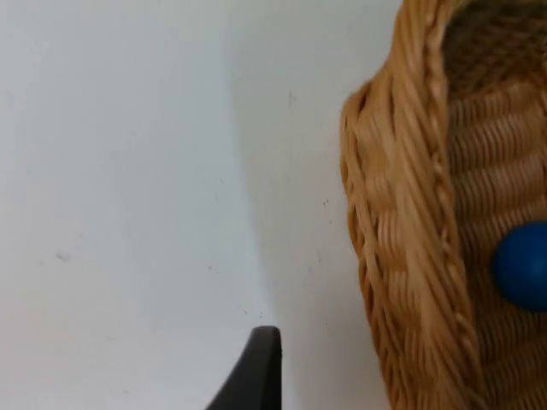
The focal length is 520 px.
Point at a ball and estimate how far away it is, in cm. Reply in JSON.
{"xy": [524, 264], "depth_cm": 25.0}
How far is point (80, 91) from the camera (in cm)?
18.3
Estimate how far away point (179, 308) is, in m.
0.202
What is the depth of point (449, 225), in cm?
17.8
